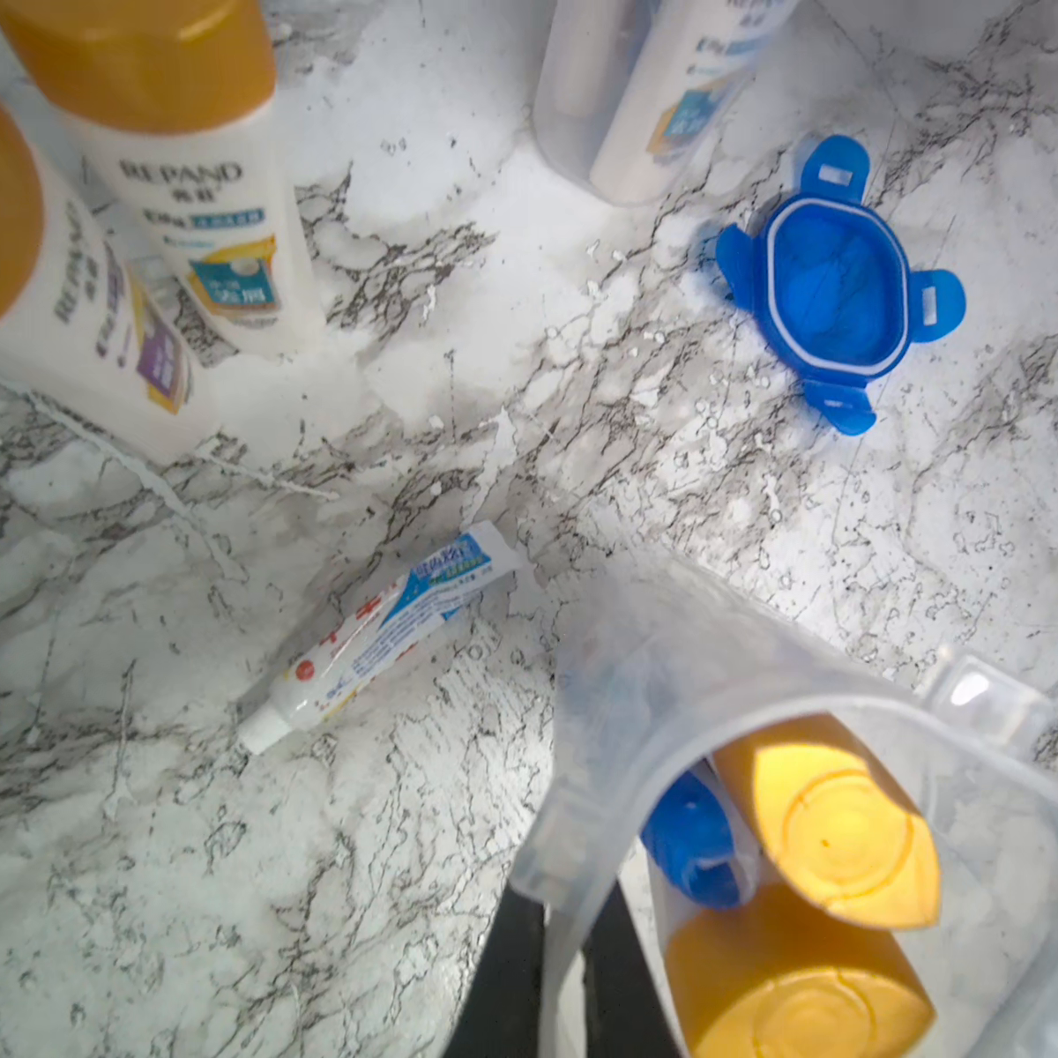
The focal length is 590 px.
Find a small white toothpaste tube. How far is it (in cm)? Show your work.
Pixel: (389, 624)
Edges: (353, 613), (393, 664)
Apparent span = √((393 − 353)² + (664 − 613)²) = 65 px
Real span ≈ 2.2 cm
Distance from the camera = focal length × real span / apparent span = 590 × 2.2 / 65 = 20.0 cm
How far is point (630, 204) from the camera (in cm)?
24.3
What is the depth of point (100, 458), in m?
0.186
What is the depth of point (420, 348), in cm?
21.7
